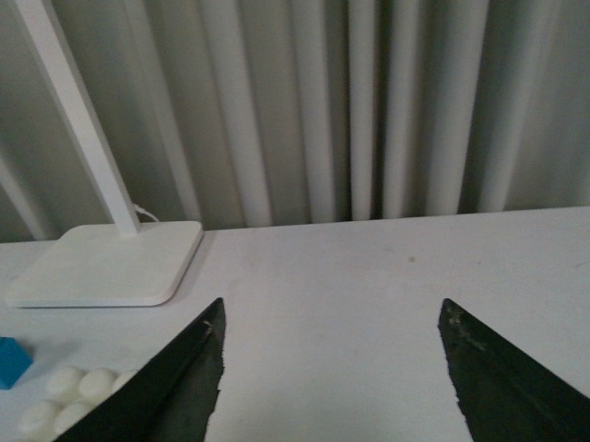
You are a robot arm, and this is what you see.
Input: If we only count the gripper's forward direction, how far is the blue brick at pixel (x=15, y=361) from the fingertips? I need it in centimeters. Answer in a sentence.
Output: The approach-axis offset between the TCP and the blue brick at pixel (x=15, y=361) is 16 cm.
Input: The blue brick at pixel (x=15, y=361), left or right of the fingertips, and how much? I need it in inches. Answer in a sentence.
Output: Measured sideways from the fingers, the position of the blue brick at pixel (x=15, y=361) is 11 in left.
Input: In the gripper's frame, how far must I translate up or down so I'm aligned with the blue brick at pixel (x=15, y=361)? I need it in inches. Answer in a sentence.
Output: For the arm to point straight at the blue brick at pixel (x=15, y=361), its up/down shift in the end effector's frame is 9 in down.
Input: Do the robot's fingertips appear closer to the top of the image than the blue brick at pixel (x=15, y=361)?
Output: Yes.
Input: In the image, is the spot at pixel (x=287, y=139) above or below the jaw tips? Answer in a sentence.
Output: The spot at pixel (x=287, y=139) appears above the jaw tips in the image.
